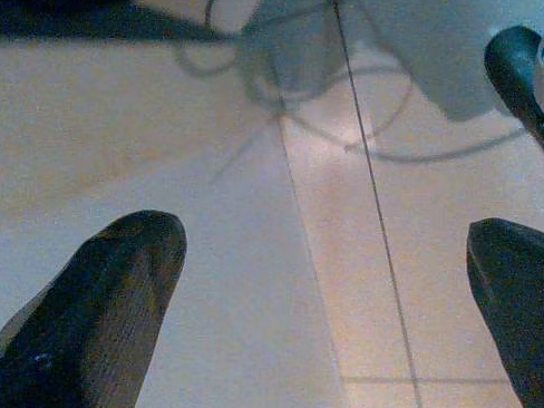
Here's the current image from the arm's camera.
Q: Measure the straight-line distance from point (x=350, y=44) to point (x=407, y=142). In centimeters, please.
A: ~15 cm
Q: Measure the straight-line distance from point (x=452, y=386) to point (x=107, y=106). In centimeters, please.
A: ~60 cm
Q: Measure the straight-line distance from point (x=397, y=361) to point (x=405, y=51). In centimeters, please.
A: ~44 cm
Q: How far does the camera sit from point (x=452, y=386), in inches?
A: Around 25 in.
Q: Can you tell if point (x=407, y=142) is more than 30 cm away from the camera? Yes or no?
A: Yes
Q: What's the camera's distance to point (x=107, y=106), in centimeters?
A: Somewhere near 30 cm.
